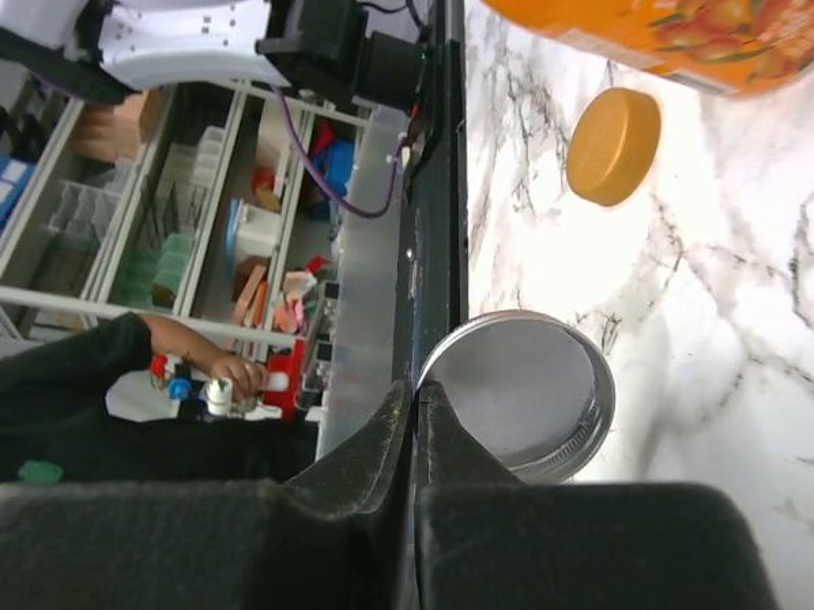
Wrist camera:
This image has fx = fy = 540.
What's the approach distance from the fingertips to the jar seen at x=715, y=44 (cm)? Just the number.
4.3
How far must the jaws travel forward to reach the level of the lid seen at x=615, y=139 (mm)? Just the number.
83
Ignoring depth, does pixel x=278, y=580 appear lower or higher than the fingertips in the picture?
Lower.
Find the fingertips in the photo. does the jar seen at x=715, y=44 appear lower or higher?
Higher.
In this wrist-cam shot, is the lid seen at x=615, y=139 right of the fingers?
Yes.
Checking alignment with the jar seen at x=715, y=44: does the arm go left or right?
right
